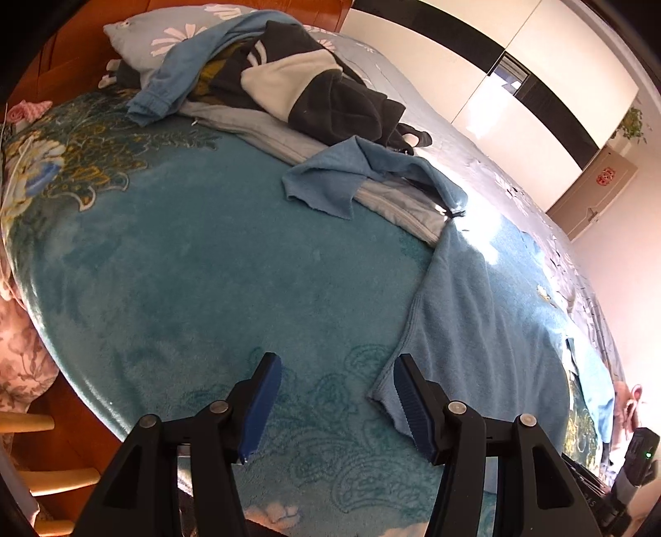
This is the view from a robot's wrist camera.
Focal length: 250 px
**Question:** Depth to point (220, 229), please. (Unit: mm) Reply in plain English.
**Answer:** Maybe 183mm.

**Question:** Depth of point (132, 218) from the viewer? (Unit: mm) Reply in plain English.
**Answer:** It's about 150mm away.

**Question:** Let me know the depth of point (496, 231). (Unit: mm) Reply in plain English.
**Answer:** Maybe 334mm.

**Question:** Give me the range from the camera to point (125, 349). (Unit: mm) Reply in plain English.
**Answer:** Roughly 107mm from the viewpoint.

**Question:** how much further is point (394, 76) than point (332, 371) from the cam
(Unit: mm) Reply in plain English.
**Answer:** Around 737mm deeper.

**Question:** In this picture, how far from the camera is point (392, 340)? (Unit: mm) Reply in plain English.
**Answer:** Around 190mm.

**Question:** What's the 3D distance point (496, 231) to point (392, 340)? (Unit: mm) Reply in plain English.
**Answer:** roughly 287mm

